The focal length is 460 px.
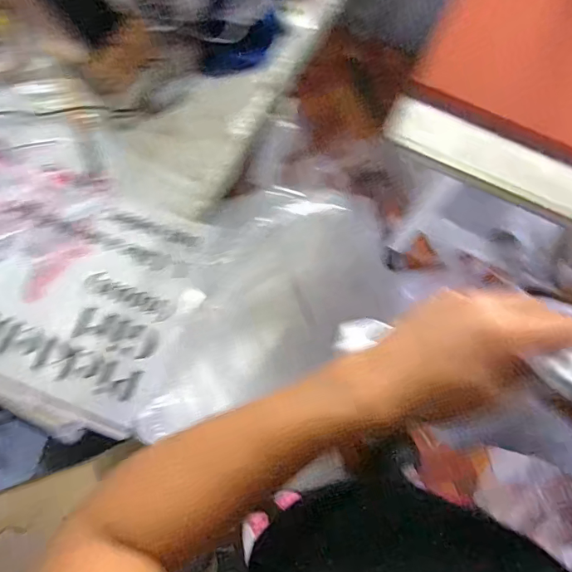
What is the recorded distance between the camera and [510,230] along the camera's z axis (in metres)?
1.07

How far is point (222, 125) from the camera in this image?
2.207ft

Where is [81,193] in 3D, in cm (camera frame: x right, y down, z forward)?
(-28.8, -13.0, 64.3)

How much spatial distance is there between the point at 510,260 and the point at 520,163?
665 mm

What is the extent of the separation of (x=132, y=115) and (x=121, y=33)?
4.34 inches

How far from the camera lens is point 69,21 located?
62.7 cm

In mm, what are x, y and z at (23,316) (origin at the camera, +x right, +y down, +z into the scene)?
(-346, 41, 596)

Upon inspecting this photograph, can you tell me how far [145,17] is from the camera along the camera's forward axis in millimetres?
655

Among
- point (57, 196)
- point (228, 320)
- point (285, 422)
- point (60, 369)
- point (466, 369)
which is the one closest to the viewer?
point (466, 369)

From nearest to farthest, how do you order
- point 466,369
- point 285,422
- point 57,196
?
1. point 466,369
2. point 285,422
3. point 57,196

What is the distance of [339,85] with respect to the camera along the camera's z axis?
4.933 ft

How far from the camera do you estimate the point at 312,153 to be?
4.826ft

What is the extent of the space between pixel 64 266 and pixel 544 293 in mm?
1000

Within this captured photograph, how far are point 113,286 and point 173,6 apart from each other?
0.41 meters

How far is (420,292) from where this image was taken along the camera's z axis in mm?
1347

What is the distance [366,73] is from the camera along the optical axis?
1458 mm

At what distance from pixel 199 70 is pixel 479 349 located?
1.971 ft

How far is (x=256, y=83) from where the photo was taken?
68.6cm

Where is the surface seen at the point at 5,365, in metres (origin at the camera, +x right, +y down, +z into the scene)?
(-0.360, 0.103, 0.578)

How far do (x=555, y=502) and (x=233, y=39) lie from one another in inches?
54.29

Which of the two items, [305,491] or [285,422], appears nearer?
[285,422]

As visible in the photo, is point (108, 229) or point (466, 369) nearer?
point (466, 369)
